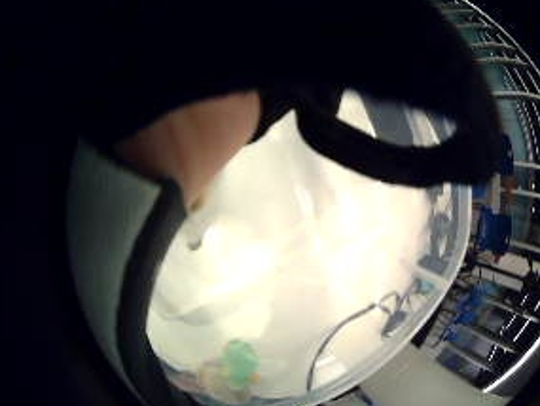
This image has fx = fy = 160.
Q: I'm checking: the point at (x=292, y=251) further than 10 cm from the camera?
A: Yes
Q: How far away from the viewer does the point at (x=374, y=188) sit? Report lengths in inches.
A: 9.1 in
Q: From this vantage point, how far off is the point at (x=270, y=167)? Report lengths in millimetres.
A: 233 mm
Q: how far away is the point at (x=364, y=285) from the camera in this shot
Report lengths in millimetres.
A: 245 mm
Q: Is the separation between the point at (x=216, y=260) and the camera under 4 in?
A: No
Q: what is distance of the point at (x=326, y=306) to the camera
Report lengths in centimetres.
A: 24.9 cm
